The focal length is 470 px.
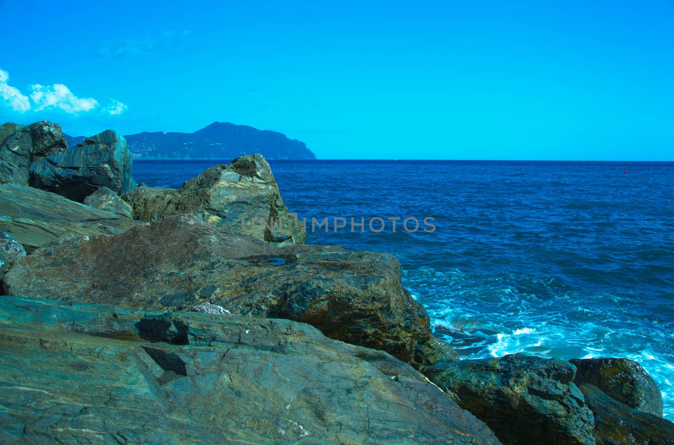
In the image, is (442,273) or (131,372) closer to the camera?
(131,372)

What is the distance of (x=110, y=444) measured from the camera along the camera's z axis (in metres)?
2.61

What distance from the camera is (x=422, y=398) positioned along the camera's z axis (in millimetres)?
3791

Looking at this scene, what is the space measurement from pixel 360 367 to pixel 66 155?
1466 centimetres

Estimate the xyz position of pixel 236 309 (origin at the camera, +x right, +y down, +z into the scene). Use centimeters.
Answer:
(-106, 93, 502)

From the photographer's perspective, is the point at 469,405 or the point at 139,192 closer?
the point at 469,405

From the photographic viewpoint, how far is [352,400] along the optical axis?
3.47 metres

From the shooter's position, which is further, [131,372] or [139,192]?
[139,192]

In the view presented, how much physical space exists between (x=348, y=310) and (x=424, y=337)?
1.36 meters

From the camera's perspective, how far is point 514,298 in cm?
1108

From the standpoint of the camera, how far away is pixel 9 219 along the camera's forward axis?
290 inches

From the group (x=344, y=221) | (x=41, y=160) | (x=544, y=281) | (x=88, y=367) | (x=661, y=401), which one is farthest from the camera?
(x=344, y=221)

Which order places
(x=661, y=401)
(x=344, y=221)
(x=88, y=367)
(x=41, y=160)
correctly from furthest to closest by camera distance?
(x=344, y=221), (x=41, y=160), (x=661, y=401), (x=88, y=367)

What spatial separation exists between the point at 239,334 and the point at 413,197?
28376 mm

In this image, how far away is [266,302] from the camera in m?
5.06

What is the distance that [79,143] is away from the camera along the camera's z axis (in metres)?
15.8

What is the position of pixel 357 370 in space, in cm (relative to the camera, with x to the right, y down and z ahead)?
(17, 118, 378)

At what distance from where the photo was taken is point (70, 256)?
230 inches

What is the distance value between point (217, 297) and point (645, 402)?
6.03 meters

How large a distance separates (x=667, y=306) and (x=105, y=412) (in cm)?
1187

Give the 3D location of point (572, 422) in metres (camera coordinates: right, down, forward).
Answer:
(2.33, 1.97, 4.67)

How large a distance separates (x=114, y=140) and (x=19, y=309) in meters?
12.5

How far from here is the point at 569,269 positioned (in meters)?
13.3
